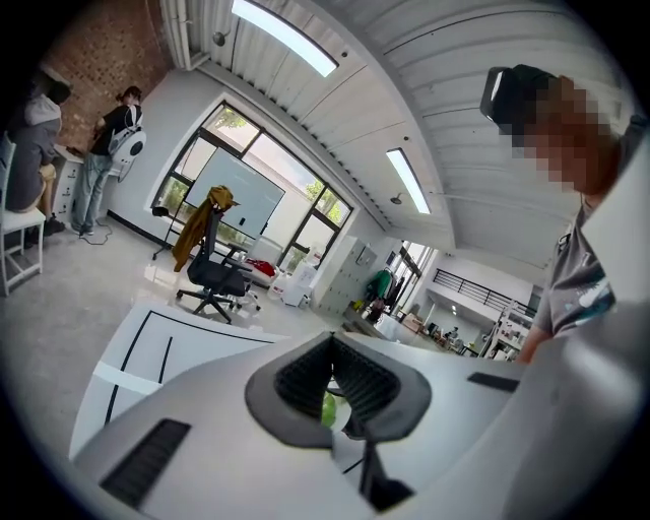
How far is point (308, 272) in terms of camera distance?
9.209 ft

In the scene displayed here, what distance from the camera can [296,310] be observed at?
2.785 meters

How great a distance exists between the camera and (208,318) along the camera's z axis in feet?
4.400

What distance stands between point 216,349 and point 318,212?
10.764ft

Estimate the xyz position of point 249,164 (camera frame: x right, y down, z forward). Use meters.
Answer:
(-1.419, -1.744, 2.349)

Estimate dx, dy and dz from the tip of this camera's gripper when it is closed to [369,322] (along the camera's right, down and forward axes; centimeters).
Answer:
(110.2, 161.8, 370.3)

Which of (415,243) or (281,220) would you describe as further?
(415,243)

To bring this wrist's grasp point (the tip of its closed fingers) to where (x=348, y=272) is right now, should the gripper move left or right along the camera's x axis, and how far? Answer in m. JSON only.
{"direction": "right", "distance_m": 0.475}

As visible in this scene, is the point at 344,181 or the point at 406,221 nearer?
the point at 344,181

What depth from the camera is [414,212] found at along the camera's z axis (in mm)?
2912

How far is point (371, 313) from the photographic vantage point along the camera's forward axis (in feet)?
13.543

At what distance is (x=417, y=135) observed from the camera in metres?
1.171

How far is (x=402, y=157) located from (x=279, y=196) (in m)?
1.769

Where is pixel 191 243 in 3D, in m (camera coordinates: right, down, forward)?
(-1.181, -0.142, 1.072)

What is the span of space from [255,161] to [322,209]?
1.698 m

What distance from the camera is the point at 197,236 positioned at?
1097 mm

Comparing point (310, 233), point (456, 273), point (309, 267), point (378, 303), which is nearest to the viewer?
point (309, 267)

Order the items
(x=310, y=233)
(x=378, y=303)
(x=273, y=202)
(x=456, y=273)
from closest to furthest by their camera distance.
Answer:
(x=273, y=202), (x=310, y=233), (x=378, y=303), (x=456, y=273)

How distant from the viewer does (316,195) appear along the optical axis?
125.37 inches

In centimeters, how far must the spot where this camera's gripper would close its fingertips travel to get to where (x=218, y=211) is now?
147.6

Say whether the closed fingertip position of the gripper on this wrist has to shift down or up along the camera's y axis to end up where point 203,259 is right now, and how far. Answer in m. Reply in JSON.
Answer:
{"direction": "up", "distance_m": 0.054}

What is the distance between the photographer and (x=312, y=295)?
11.359 feet

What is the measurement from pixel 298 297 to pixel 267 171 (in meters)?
2.504

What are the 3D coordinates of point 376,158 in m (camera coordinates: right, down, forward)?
(0.780, -1.604, 2.121)

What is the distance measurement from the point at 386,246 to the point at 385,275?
0.920m

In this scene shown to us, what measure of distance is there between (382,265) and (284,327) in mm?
3600

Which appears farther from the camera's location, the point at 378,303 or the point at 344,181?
the point at 378,303
